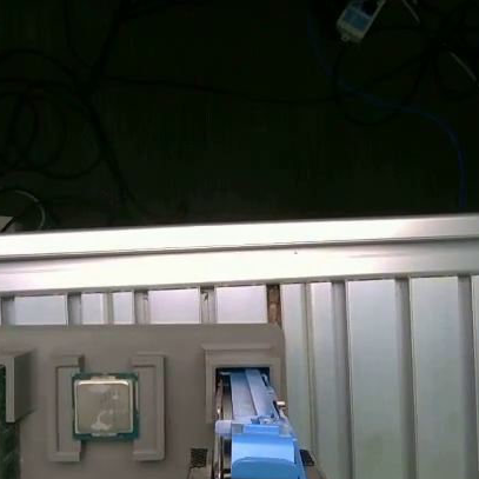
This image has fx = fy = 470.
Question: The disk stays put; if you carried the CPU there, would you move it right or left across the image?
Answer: right

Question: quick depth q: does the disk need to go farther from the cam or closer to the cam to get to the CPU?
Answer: farther

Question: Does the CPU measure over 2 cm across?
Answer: yes

